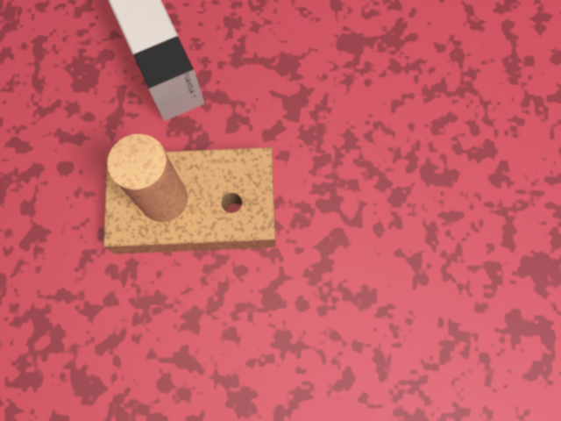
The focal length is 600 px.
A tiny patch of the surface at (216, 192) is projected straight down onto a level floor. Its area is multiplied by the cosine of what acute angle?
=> About 0 deg.
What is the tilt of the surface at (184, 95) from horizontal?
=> About 90 deg.
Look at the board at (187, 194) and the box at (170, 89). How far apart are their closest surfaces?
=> About 23 millimeters.
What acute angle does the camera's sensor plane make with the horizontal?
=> About 15 deg.
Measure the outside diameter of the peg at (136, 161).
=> About 22 millimeters.
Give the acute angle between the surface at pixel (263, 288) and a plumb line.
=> About 90 deg.
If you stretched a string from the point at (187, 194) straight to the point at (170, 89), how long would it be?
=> About 50 millimeters.
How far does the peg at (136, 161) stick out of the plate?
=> About 51 millimeters.
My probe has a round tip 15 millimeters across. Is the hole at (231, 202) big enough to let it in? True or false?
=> False.
